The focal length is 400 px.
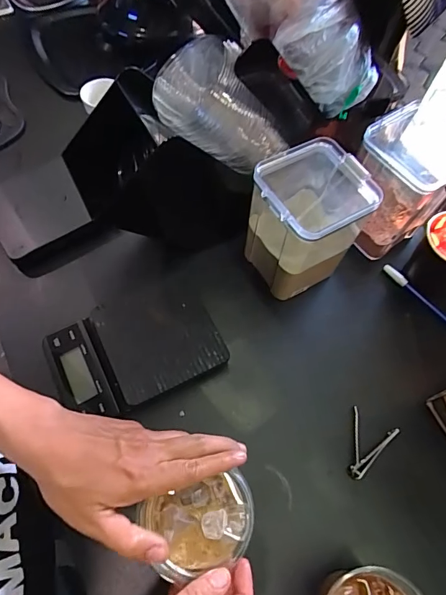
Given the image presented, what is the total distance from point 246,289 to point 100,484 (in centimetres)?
29.5

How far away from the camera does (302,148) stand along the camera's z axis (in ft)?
1.46

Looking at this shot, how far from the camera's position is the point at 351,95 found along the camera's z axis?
1.333 feet

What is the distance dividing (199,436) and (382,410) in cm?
24.4

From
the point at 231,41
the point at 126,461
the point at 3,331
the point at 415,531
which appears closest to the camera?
the point at 126,461

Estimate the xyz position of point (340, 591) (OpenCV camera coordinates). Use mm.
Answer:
(100, 251, 343)

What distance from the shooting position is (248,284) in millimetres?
536

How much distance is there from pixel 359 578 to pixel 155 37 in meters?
0.82

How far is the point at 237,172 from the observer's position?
1.564 feet

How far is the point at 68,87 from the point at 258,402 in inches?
23.65

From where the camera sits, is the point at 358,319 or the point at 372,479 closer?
the point at 372,479

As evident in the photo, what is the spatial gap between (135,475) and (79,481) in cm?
4.4

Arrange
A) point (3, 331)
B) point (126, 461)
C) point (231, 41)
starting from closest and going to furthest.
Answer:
point (126, 461)
point (231, 41)
point (3, 331)

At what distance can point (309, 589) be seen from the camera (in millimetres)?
402

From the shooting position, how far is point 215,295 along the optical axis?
51.5 cm

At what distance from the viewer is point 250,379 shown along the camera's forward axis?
19.57 inches

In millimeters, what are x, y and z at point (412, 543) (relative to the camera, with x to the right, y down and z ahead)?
(199, 257, 420)

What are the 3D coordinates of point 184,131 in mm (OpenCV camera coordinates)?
(-39, -168, 405)

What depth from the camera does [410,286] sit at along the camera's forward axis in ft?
1.79

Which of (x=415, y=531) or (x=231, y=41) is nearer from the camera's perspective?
(x=231, y=41)

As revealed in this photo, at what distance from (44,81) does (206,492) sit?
2.336ft

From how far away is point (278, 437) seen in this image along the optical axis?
466mm
